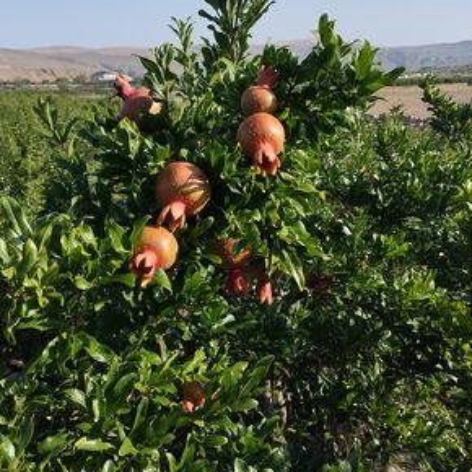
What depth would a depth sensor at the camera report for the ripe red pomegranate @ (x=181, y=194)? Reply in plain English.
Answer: 118.2 cm from the camera.
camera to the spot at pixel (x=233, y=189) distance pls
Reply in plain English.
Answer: Maybe 118.6 cm.
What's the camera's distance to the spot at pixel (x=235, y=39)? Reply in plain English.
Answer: 124.5 cm, roughly.
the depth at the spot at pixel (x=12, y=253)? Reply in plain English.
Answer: It's roughly 116.7 cm from the lens.
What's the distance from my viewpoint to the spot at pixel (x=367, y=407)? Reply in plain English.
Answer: Estimated at 131.1 cm.
